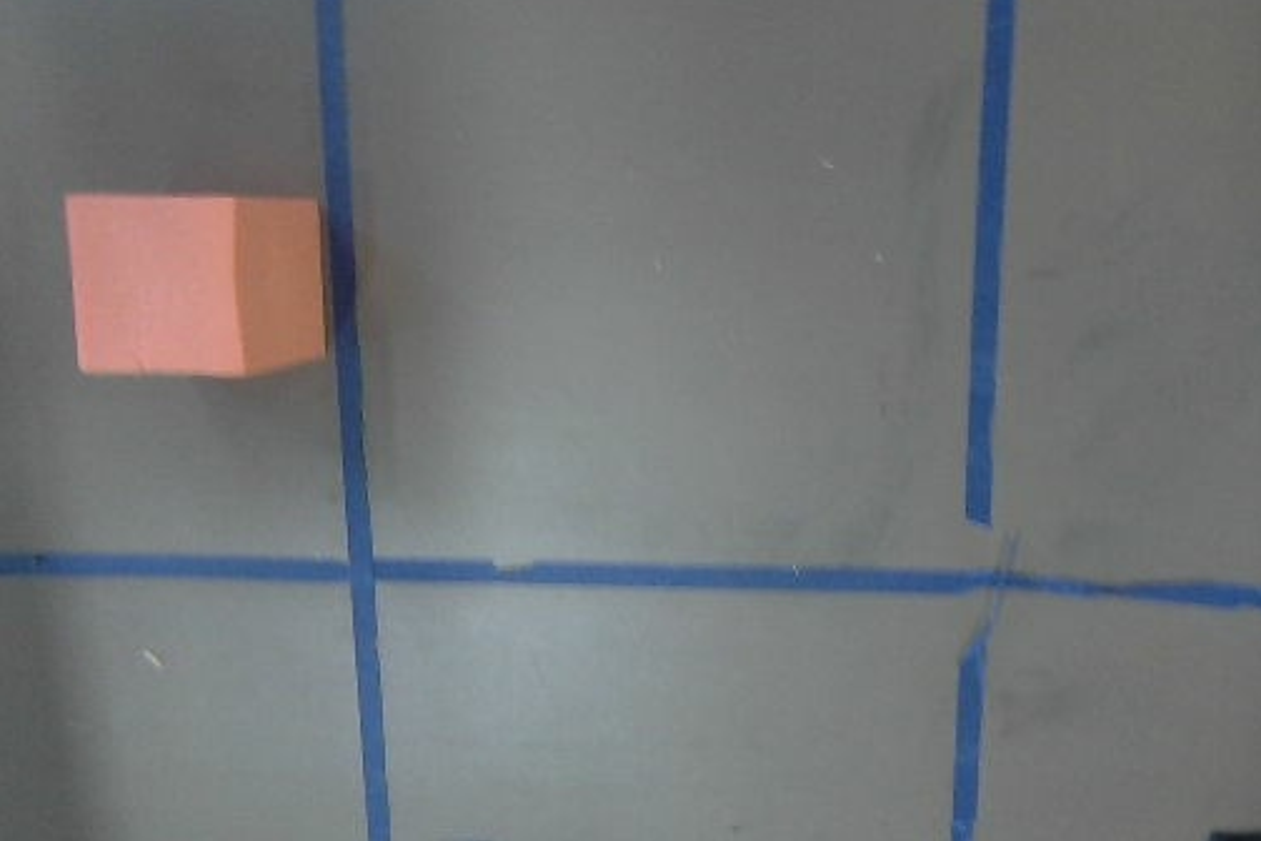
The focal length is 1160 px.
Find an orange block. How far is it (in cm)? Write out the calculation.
Pixel: (193, 284)
Edges: (194, 373), (197, 196)
Size in the image = sqrt((197 - 194)^2 + (373 - 196)^2) = 177 px
Real size: about 6.0 cm
Distance = focal length * real size / size in the image = 1160 * 6.0 / 177 = 39.3 cm
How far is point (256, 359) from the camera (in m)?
0.403
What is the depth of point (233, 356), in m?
0.395
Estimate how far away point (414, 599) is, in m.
0.471
